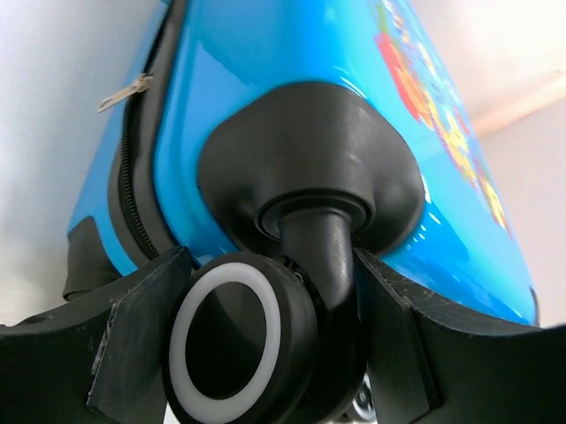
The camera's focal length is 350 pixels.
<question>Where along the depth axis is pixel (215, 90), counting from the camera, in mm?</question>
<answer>157 mm.</answer>
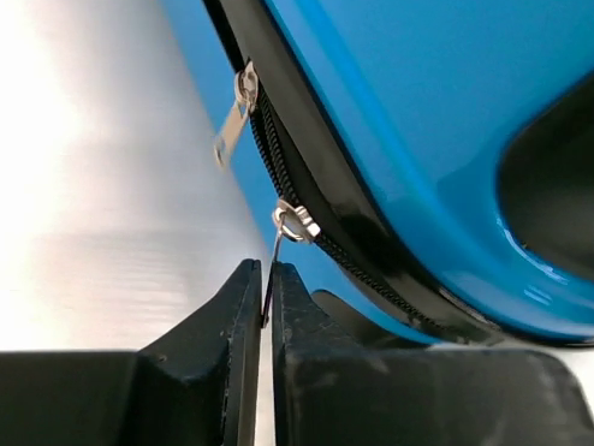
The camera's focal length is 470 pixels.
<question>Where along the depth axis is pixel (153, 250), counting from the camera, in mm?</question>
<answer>235 mm.</answer>
